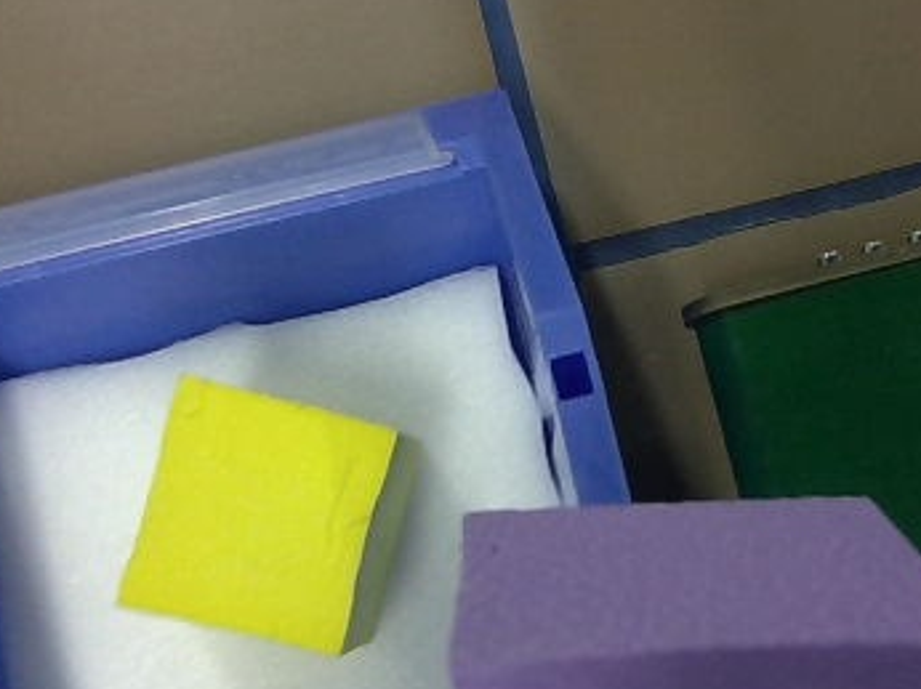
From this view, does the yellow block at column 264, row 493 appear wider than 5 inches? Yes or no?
no
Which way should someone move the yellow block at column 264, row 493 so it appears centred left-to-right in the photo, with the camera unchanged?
right
